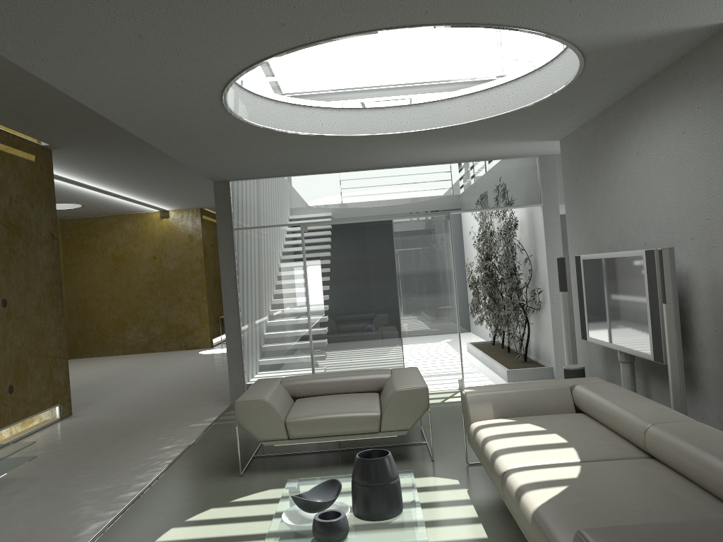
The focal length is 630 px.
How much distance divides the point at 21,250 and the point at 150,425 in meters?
2.40

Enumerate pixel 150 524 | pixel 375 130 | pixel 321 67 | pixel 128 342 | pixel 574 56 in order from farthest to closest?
pixel 128 342
pixel 375 130
pixel 321 67
pixel 574 56
pixel 150 524

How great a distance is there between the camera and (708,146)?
3.84m

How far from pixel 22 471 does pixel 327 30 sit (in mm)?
4567

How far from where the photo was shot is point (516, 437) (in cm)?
368

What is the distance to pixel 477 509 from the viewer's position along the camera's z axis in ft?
12.3

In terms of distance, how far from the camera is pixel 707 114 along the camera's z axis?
12.5ft

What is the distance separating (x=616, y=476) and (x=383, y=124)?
3.68m

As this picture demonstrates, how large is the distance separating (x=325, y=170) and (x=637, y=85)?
3637 millimetres

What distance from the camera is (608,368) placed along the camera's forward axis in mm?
5763

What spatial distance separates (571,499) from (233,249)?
5546mm

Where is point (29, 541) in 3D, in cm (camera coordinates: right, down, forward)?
(-201, 164, 379)

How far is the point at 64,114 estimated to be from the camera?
6325 millimetres

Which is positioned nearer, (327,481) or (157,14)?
(157,14)

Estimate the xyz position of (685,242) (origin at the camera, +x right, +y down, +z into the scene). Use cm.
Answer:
(218, -19, 420)

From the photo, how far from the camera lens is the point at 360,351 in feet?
24.4

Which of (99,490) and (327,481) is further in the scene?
(99,490)

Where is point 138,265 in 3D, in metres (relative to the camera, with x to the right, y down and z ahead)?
(-5.24, -0.14, 14.68)

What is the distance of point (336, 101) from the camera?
17.9ft

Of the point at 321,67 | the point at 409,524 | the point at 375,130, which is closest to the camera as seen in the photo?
the point at 409,524

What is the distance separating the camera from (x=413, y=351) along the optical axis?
744 centimetres

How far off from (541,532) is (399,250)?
16.9 feet

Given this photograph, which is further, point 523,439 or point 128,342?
point 128,342
